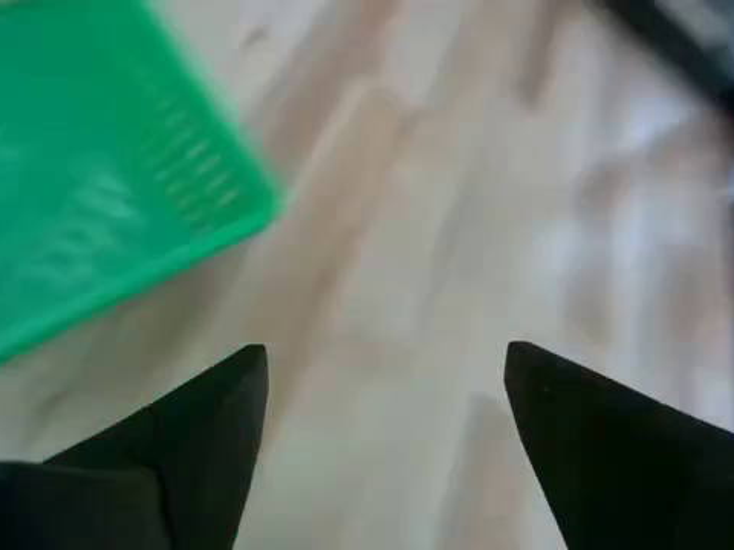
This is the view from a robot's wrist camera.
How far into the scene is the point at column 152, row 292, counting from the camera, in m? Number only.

0.190

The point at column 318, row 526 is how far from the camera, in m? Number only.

0.190

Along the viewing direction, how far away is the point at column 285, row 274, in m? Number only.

0.222

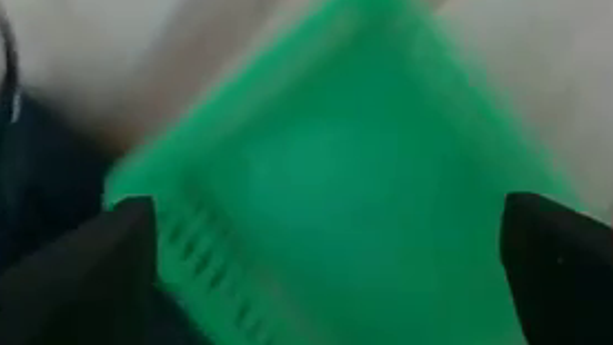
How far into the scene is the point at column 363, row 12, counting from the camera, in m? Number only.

0.260

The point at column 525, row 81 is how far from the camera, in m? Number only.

0.272

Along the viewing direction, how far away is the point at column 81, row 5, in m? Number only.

0.273

